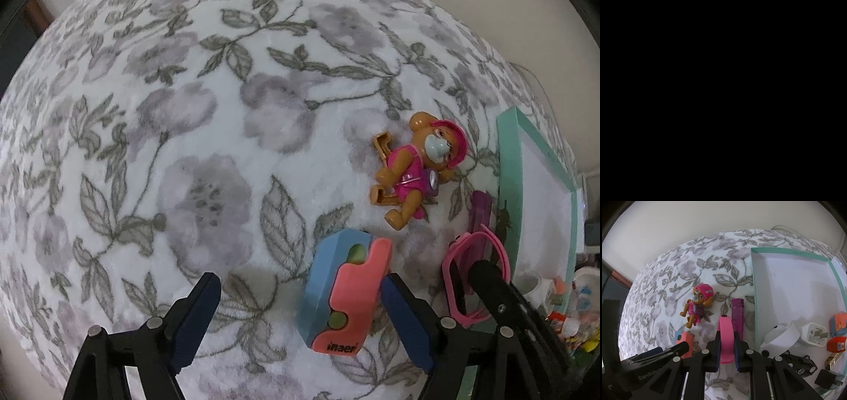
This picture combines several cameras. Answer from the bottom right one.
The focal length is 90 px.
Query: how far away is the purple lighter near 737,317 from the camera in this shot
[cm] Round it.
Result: 15 cm.
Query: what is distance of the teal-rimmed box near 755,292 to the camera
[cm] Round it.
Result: 14 cm.
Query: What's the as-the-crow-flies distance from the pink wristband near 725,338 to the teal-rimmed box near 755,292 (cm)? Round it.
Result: 8 cm.
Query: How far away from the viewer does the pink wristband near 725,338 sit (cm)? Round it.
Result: 10 cm.
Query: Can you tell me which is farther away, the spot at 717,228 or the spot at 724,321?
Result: The spot at 717,228.
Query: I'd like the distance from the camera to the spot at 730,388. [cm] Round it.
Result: 12 cm.
